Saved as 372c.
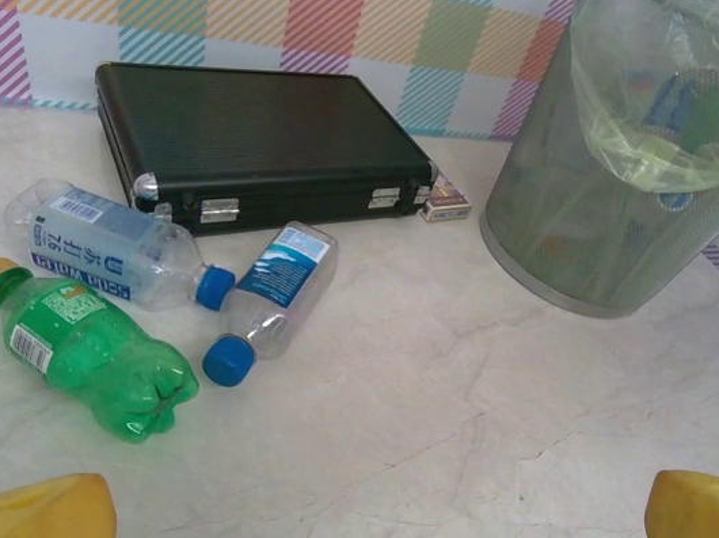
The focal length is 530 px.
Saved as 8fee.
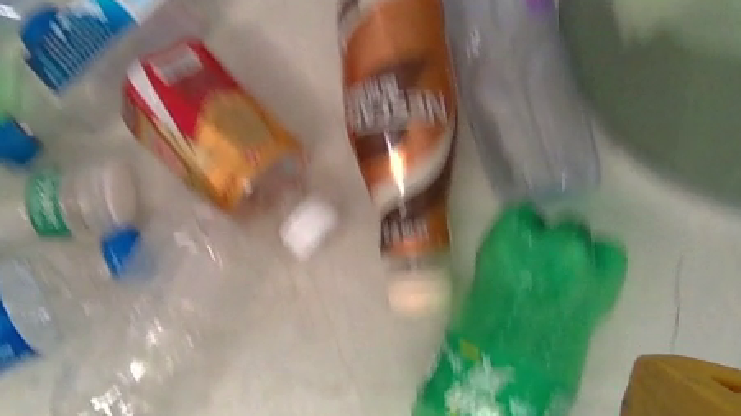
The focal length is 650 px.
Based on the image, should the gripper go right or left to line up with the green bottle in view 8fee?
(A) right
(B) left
A
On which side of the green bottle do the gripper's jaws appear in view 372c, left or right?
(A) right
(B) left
A
